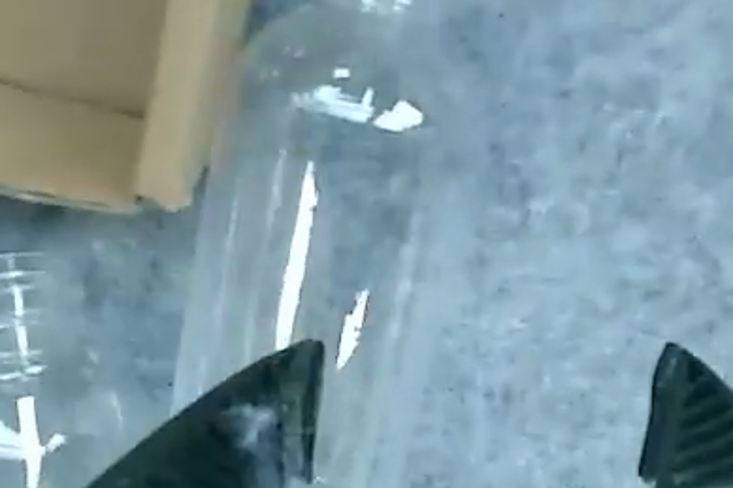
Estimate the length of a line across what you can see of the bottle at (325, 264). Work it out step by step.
Physical size ≈ 4.1 cm
Edges: (197, 244), (415, 279)
Size in pixels = √((415 - 197)² + (279 - 244)²) = 221 px
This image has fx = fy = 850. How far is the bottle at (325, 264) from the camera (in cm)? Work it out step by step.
Depth = focal length · physical size / size in pixels = 850 · 4.1 / 221 = 15.8 cm
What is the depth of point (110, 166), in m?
0.117
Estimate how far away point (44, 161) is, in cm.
11.6
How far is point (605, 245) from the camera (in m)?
0.156
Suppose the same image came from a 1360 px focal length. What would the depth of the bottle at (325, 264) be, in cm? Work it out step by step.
Depth = focal length · physical size / size in pixels = 1360 · 4.1 / 221 = 25.2 cm
